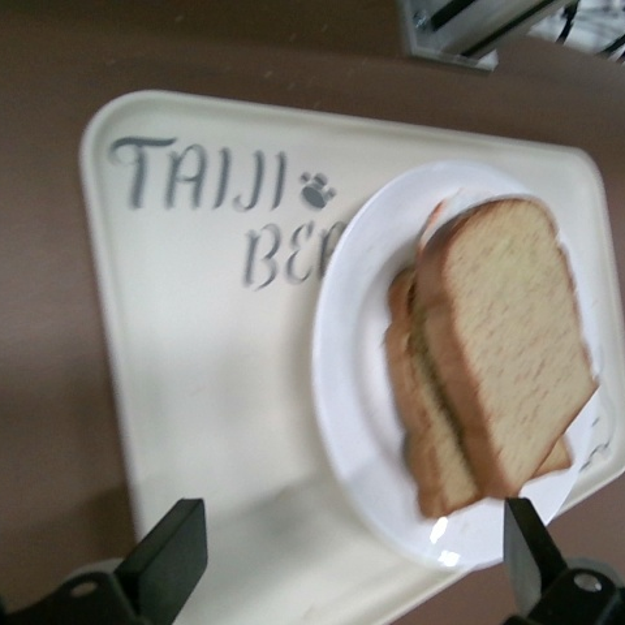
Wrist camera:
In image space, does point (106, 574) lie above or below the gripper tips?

below

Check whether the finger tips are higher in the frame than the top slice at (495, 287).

no

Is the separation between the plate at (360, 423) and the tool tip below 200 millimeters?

yes

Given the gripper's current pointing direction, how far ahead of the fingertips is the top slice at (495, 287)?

10.6 centimeters

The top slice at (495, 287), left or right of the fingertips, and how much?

right 6.6 centimeters

